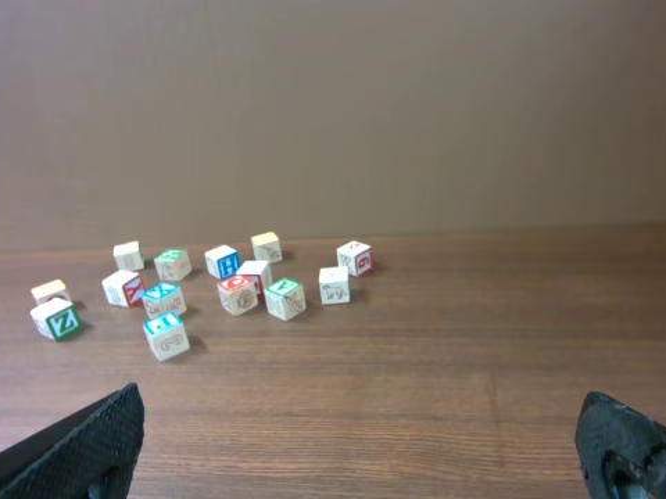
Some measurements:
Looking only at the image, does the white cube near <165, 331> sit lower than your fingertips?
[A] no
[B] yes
[A]

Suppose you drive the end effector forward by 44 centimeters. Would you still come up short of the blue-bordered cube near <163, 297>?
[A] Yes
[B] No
[B]

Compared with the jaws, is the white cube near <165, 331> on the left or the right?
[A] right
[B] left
[B]

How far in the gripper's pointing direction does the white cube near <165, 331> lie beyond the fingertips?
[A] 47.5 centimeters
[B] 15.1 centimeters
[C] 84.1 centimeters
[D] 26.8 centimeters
[D]

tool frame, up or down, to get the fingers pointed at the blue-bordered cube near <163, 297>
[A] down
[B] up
[A]

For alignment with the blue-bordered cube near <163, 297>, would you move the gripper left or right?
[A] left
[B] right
[A]

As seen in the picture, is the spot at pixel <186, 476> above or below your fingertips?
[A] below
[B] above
[A]

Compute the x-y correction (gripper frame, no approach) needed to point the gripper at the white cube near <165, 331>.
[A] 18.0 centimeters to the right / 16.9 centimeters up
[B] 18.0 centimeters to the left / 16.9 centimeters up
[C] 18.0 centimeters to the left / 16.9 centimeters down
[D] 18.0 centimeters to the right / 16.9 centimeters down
[C]

